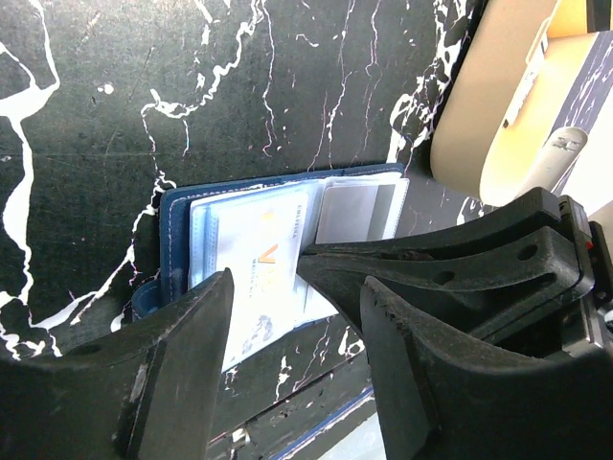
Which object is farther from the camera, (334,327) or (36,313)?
(334,327)

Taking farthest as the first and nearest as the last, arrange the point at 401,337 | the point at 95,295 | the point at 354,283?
1. the point at 354,283
2. the point at 95,295
3. the point at 401,337

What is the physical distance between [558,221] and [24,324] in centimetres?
20.1

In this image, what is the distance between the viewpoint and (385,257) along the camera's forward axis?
0.599 ft

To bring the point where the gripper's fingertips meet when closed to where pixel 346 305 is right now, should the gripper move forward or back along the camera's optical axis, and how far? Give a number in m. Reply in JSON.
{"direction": "forward", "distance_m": 0.049}

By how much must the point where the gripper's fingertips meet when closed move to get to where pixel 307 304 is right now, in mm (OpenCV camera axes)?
(7, 24, 78)

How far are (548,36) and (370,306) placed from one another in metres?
0.283

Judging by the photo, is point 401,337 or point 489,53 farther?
point 489,53

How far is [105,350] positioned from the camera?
73 millimetres

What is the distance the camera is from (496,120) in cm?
22.0

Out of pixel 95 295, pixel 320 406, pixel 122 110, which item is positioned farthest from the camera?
pixel 320 406

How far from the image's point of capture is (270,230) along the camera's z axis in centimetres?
17.6

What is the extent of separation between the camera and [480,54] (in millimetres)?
228

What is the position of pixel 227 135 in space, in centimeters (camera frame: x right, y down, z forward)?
(-2.9, -3.9, 15.1)

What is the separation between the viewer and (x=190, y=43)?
0.415 feet

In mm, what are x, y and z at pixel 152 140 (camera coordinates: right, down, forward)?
(-52, -32, 132)

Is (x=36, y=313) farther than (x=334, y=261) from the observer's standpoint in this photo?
No

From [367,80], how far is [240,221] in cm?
9.9

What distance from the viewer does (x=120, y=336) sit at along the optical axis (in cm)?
8.3

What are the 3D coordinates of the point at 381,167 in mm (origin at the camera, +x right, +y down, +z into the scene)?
(50, -40, 229)

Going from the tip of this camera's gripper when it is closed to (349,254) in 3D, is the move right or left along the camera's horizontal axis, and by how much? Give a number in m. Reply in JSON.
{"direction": "right", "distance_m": 0.027}

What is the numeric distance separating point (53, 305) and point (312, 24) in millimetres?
148

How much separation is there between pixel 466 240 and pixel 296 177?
83mm

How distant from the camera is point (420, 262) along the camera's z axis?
16.7 centimetres

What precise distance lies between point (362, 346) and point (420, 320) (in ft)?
0.821

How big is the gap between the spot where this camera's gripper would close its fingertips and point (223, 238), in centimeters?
3.6

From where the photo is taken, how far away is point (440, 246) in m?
0.171
